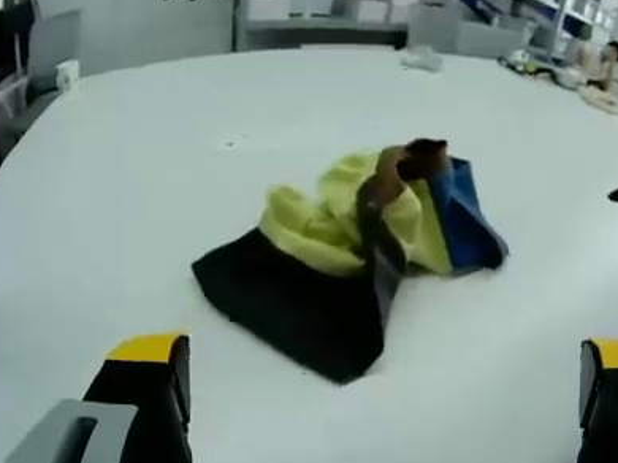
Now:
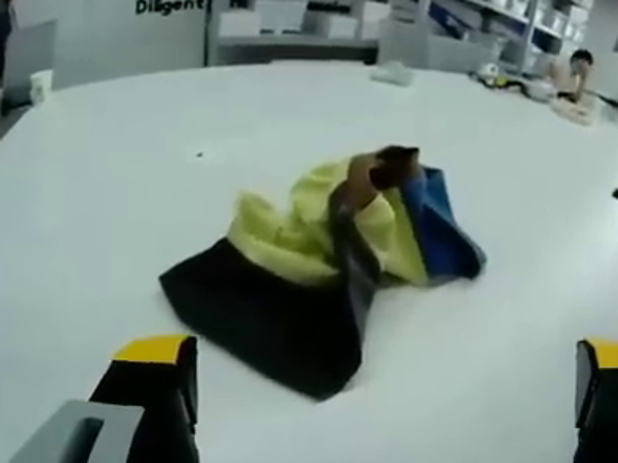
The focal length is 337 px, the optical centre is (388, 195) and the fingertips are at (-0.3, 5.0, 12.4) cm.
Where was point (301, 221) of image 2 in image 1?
[331, 213]
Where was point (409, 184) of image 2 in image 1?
[437, 177]
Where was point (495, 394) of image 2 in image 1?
[508, 385]
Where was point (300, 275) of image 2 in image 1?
[328, 265]
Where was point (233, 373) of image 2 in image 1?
[261, 358]
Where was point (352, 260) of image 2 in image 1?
[378, 253]
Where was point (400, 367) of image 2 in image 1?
[420, 355]
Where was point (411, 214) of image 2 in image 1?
[437, 206]
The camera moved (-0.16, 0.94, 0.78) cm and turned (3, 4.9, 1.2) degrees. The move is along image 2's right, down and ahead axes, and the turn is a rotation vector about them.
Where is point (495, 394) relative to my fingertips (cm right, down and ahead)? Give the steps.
In image 1: (508, 385)
Lens distortion: too large to triangulate
Depth ≈ 21.1 cm
Right of the camera ≈ 7.9 cm
Down from the camera ≈ 14.8 cm
From the fingertips = (right, down, depth) - fingertips = (7.9, 14.8, 21.1) - (-0.3, 5.0, 12.4) = (8.2, 9.8, 8.7) cm
Would the fingertips close on that exact spot? no
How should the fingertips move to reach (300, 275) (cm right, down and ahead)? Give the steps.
In image 1: (328, 265)
Lens distortion: too large to triangulate
Depth ≈ 23.4 cm
Right of the camera ≈ -6.4 cm
Down from the camera ≈ 5.8 cm
From the fingertips = (right, down, depth) - fingertips = (-6.4, 5.8, 23.4) - (-0.3, 5.0, 12.4) = (-6.1, 0.8, 11.0) cm
Would the fingertips close on that exact spot? no
